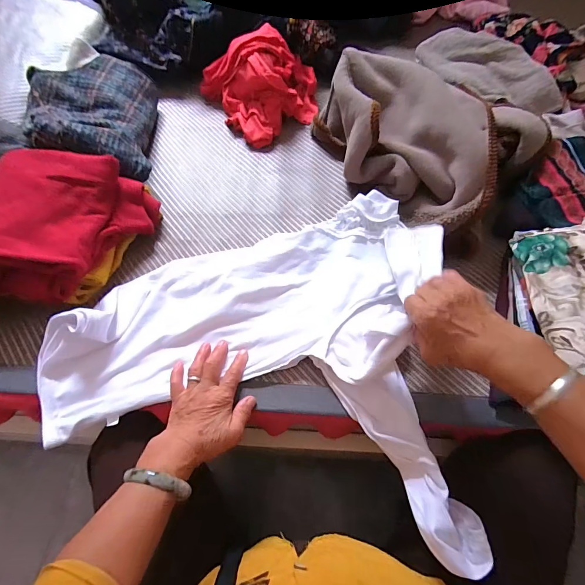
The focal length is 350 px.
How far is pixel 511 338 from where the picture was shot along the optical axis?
0.331 m

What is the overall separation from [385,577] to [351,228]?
1.530 ft

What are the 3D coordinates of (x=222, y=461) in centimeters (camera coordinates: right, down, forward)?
(-15.7, 38.0, 77.9)

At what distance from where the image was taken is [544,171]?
0.580 m

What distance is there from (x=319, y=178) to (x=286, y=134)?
152 millimetres

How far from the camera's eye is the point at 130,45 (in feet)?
2.547

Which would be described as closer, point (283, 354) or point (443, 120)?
point (283, 354)

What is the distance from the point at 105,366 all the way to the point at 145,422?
0.100 m

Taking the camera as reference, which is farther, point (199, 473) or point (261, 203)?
point (199, 473)

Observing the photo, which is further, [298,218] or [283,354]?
[298,218]

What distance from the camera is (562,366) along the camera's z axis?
30.7 cm

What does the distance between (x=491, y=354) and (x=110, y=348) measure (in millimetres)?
478

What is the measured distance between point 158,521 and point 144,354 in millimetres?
225

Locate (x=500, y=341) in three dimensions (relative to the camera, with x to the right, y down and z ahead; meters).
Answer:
(0.197, 0.046, 0.329)

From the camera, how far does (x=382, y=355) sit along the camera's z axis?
427mm

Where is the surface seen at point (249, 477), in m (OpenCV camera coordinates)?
(-0.100, 0.434, 0.814)

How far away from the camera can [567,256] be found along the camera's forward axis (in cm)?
44.4

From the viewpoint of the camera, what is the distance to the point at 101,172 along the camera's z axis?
21.59 inches

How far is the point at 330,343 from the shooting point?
492mm

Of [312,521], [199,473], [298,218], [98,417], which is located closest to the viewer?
[98,417]

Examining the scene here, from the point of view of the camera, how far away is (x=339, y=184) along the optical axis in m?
0.683

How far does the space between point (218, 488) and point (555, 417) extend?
2.268 ft

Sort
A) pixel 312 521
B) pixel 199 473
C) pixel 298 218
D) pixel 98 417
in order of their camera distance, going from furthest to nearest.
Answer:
pixel 312 521 → pixel 199 473 → pixel 298 218 → pixel 98 417
